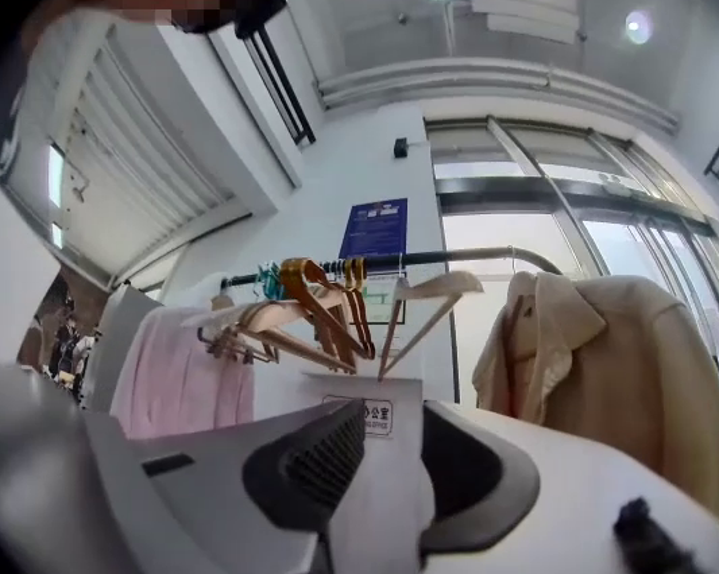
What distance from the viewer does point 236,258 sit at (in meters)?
1.385

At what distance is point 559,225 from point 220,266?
245.4 cm

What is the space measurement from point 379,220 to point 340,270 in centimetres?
61.1

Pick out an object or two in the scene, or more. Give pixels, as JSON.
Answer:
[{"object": "hanger", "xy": [429, 294]}]

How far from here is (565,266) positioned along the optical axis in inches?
34.18

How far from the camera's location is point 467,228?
1269mm

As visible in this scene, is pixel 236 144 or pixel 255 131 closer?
pixel 236 144

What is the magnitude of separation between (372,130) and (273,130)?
103.9 centimetres

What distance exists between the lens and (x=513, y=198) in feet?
3.744

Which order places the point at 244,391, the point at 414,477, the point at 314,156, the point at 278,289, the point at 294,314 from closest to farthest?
the point at 294,314 → the point at 278,289 → the point at 414,477 → the point at 244,391 → the point at 314,156

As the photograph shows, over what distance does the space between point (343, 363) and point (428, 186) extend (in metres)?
1.002

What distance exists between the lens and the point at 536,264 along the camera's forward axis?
313 millimetres

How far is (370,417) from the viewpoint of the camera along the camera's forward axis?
0.573 m

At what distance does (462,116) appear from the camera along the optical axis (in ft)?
7.575

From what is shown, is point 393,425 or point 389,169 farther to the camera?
point 389,169

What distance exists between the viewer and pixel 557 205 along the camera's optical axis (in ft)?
3.223

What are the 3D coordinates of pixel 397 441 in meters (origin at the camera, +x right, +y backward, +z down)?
(0.100, -0.505, 0.459)

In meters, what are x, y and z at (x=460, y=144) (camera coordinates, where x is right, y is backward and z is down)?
(1.280, -2.240, -1.938)
